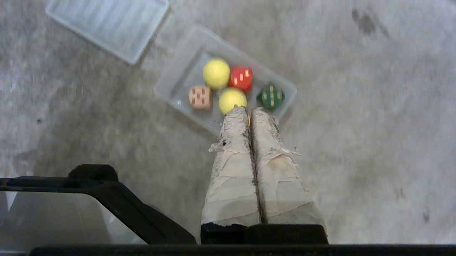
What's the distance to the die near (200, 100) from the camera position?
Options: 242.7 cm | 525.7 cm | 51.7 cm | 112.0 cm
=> 51.7 cm
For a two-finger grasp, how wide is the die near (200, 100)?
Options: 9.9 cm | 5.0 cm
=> 5.0 cm
